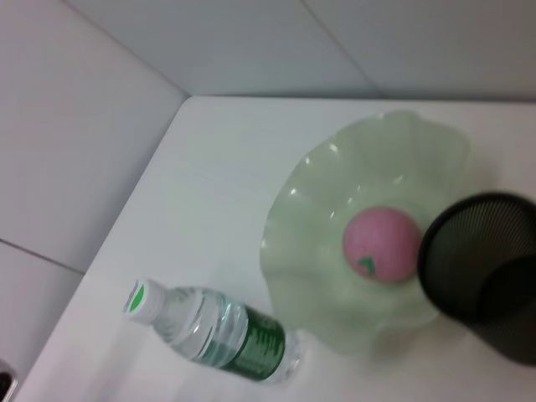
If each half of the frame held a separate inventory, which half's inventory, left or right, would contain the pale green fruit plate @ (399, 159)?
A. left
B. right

B

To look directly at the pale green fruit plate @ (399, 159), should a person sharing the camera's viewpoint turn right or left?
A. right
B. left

A

